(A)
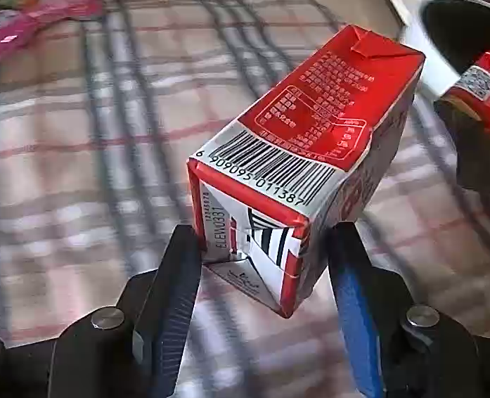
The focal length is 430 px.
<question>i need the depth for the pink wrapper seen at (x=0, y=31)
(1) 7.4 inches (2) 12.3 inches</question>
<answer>(1)</answer>
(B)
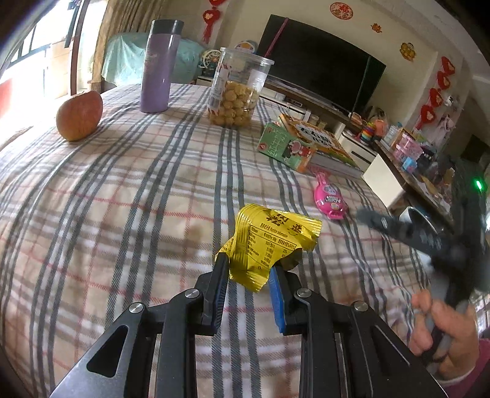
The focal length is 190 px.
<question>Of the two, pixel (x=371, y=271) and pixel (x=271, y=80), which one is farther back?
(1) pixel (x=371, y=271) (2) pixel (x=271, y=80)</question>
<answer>(2)</answer>
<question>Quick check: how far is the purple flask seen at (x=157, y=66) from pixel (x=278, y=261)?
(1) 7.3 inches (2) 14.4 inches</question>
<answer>(2)</answer>
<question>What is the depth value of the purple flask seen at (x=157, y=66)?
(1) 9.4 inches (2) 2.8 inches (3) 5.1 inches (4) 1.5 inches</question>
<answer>(1)</answer>
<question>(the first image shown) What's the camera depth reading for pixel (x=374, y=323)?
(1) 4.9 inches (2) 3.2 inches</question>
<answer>(2)</answer>
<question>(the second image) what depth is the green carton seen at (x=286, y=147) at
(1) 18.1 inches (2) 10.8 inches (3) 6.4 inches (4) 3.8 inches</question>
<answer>(2)</answer>
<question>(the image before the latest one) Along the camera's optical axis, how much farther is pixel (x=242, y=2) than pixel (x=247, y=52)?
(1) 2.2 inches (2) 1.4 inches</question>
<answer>(2)</answer>
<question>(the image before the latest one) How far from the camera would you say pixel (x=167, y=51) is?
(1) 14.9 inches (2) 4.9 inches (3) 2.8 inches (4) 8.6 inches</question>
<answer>(4)</answer>
